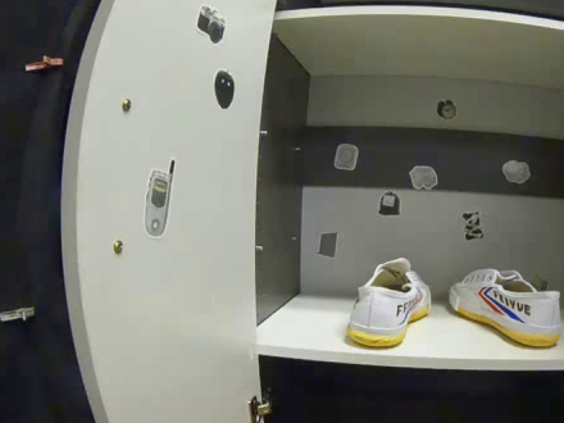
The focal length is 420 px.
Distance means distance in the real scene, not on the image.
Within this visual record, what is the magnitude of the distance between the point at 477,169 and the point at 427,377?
0.42 metres

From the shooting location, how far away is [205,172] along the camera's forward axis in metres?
0.34

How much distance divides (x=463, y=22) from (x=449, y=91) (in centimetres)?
23.5

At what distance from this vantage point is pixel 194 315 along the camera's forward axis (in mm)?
325

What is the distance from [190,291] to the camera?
322mm

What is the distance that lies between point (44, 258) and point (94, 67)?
0.93 m

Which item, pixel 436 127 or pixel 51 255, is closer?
pixel 436 127

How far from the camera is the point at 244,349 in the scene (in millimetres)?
417

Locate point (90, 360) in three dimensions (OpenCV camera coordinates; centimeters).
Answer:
(-11.8, 9.2, 20.9)

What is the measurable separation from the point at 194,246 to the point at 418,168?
46.4cm

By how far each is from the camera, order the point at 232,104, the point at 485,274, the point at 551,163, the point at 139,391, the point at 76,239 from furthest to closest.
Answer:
1. the point at 551,163
2. the point at 485,274
3. the point at 232,104
4. the point at 139,391
5. the point at 76,239

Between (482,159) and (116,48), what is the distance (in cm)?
59.5

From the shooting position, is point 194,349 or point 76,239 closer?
point 76,239

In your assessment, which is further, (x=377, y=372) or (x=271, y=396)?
(x=377, y=372)

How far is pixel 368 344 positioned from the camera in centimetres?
42.7

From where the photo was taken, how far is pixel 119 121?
0.776ft

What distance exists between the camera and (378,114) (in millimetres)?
689

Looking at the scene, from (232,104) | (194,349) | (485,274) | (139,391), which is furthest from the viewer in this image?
(485,274)

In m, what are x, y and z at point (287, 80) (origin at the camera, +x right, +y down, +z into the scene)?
(0.000, -0.223, 0.586)

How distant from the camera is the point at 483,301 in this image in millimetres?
486

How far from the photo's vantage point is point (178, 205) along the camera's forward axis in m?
0.31

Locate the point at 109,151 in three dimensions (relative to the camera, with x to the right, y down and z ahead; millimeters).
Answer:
(-105, -43, 230)

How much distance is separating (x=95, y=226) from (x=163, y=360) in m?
0.13
